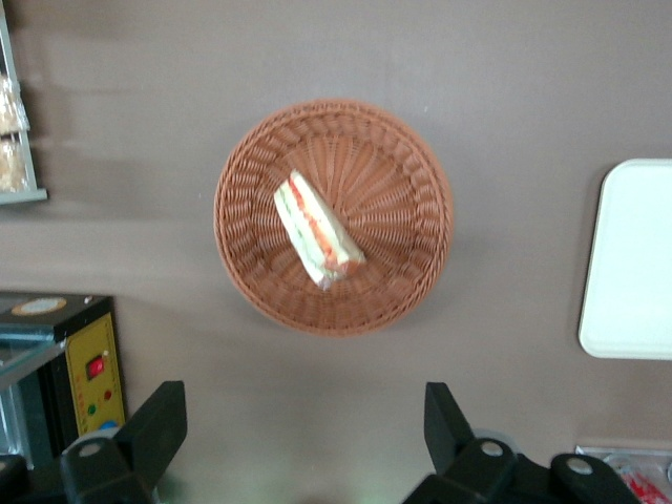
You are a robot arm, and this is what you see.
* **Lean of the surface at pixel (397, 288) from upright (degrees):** 36
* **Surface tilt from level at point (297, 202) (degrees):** 45
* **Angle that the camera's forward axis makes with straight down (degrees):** 14
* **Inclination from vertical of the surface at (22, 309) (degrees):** 2
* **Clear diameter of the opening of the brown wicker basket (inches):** 10.8
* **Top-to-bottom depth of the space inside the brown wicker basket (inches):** 1.9
